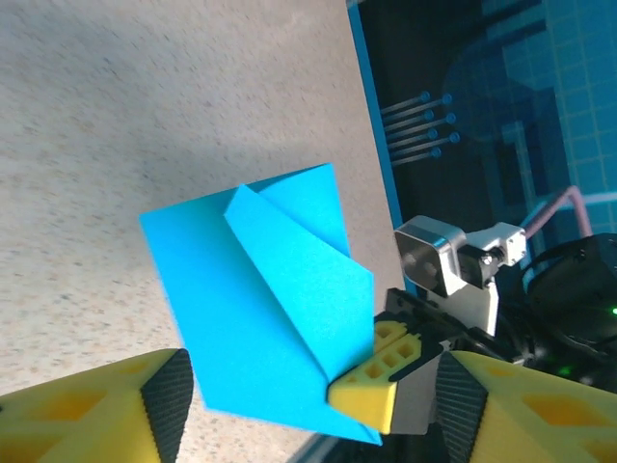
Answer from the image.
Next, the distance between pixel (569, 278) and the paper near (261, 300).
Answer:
19.5 cm
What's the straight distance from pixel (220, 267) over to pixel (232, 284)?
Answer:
1.0 cm
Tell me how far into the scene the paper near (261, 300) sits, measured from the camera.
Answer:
18.3 cm
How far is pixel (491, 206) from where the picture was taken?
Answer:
69.8 cm
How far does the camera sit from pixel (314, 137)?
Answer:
57.0 cm
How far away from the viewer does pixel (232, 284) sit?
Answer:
17.7 cm
